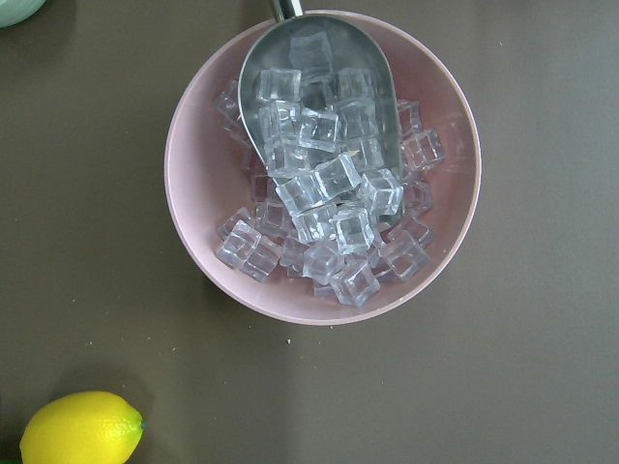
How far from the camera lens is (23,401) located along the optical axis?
0.387 m

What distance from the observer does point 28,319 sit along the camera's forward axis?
0.389m

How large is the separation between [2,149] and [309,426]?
361 millimetres

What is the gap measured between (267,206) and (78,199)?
0.606ft

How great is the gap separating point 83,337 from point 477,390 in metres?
0.335

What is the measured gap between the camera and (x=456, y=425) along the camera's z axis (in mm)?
365

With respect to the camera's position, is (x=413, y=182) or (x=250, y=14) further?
(x=250, y=14)

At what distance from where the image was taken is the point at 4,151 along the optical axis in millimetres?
395

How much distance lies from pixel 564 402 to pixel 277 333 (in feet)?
0.788

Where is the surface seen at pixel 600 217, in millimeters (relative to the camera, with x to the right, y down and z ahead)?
(236, -10, 364)

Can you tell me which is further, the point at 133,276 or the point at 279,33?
the point at 133,276

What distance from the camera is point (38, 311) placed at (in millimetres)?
388

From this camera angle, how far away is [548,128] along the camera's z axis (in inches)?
14.50

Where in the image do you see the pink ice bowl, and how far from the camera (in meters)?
(319,164), 0.292 meters

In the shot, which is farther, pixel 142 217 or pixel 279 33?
pixel 142 217

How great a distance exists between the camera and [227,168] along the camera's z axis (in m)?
0.349

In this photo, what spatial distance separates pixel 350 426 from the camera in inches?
14.58

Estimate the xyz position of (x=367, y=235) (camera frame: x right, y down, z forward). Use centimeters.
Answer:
(3.6, 0.3, 28.8)
